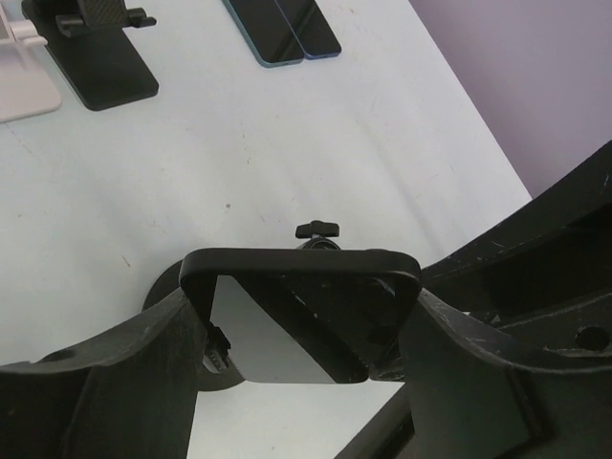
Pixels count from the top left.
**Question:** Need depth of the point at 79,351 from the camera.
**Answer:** 7.8 centimeters

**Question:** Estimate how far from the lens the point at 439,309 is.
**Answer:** 10.3 centimeters

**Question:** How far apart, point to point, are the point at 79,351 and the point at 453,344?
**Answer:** 8.2 centimeters

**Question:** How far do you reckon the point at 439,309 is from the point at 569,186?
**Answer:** 8.4 centimeters

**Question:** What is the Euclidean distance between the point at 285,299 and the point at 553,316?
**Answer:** 9.4 centimeters

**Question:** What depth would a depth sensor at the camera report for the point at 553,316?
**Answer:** 12.9 centimeters

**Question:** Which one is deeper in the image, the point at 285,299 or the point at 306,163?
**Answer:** The point at 306,163

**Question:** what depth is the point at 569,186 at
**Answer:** 14.1 centimeters

